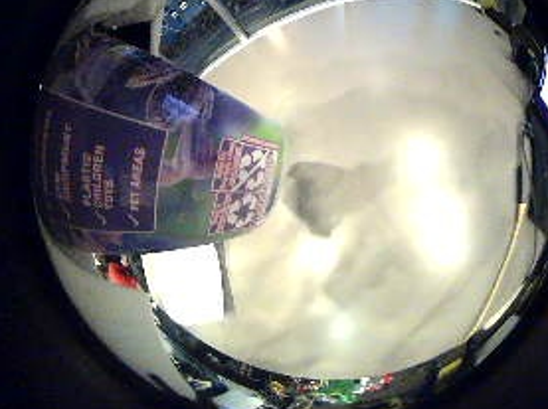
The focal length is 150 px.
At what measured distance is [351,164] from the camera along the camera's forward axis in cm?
17.7

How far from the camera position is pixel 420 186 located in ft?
0.428

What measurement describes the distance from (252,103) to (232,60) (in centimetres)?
29.1

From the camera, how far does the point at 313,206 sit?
205mm

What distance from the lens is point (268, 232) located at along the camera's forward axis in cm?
24.2

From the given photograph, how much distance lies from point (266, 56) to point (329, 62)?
0.664ft

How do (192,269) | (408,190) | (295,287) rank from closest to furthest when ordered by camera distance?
(408,190) → (295,287) → (192,269)

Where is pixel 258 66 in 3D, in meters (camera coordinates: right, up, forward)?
(-0.060, 0.353, 0.281)

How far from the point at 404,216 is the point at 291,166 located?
0.570ft

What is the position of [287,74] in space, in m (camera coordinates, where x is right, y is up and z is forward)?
(0.019, 0.272, 0.233)

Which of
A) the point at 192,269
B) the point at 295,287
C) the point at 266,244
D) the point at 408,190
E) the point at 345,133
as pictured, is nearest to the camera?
the point at 408,190

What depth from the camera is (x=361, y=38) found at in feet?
0.470

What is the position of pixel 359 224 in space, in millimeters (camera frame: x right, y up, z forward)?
(106, -30, 173)

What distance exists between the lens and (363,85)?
0.159 metres

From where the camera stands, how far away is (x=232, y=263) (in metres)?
0.281

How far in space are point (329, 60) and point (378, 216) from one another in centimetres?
30.4

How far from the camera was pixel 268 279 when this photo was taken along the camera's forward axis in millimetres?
241

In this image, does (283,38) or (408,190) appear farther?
(283,38)

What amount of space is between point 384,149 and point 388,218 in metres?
0.092

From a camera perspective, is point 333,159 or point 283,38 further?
point 283,38

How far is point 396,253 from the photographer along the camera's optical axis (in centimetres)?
14.8

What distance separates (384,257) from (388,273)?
0.024 meters

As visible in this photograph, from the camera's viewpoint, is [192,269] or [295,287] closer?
[295,287]
